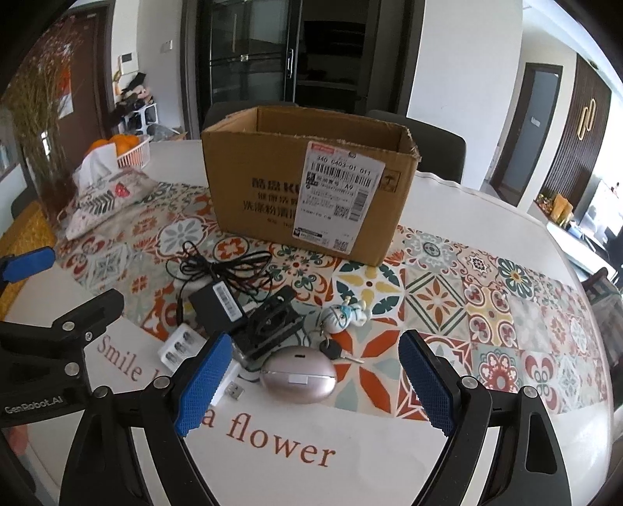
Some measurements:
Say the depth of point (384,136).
305 millimeters

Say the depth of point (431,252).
339 millimeters

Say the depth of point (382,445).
161 millimeters

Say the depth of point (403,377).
208 millimeters

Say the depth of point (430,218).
411 millimeters

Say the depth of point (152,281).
261 millimeters

